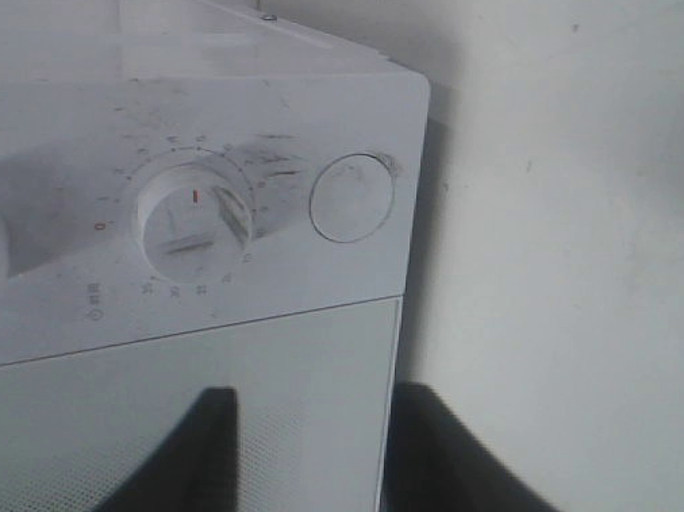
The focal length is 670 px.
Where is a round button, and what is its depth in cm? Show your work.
Position in the image: (352, 196)
Endpoints: (351, 156), (351, 241)
Size in the image = 241 - 156 = 85 px
True size ~ 3.3 cm
Depth = focal length * true size / size in the image = 670 * 3.3 / 85 = 26.0 cm
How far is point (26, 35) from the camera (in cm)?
26.9
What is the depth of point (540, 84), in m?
0.219
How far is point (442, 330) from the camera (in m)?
0.288
